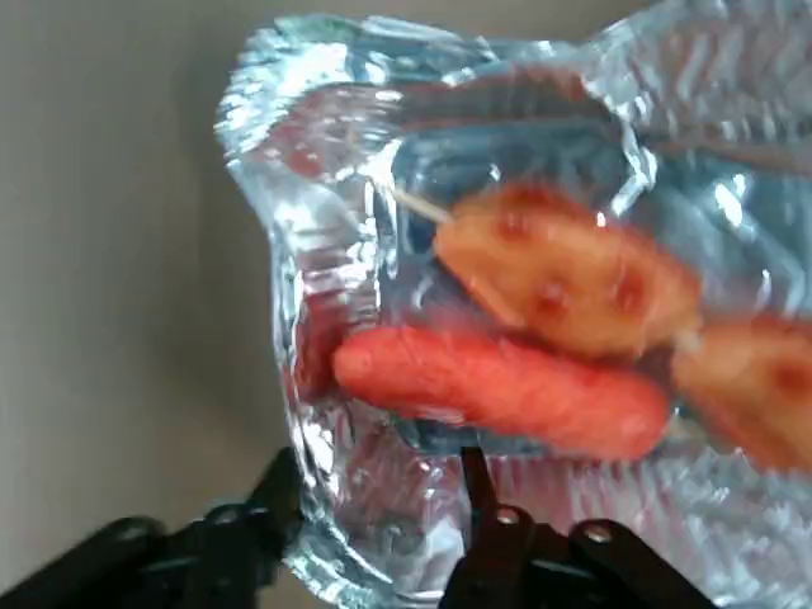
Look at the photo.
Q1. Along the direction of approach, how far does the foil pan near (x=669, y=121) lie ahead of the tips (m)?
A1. 0.008 m

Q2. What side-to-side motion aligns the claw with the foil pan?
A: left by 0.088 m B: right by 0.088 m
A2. B

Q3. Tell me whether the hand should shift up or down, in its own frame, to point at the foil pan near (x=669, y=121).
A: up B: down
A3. A

